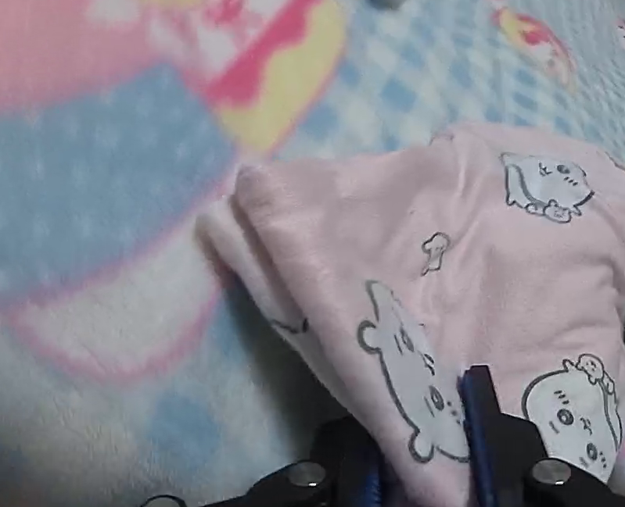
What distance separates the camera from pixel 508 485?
0.073 meters

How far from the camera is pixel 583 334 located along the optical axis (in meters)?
0.122

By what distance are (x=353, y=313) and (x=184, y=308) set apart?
0.106ft

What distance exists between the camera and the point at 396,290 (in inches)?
4.33

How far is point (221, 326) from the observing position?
9.8 centimetres

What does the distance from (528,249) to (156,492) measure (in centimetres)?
11.4

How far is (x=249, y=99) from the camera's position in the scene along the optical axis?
0.140m

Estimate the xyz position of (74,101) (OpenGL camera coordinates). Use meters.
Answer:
(-0.047, 0.028, -0.081)

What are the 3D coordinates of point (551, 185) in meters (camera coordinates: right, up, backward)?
(0.078, 0.023, -0.144)

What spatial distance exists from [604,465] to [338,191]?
3.97 inches

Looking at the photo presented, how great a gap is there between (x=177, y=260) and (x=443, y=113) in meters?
0.154

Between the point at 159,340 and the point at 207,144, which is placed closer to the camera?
the point at 159,340

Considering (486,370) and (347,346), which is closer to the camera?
(347,346)

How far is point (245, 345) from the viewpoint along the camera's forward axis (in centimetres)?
10.2

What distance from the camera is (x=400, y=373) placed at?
90 mm

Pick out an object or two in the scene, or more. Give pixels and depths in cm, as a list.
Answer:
- pink fleece garment (514, 270): 12.5 cm

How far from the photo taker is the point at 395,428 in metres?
0.084
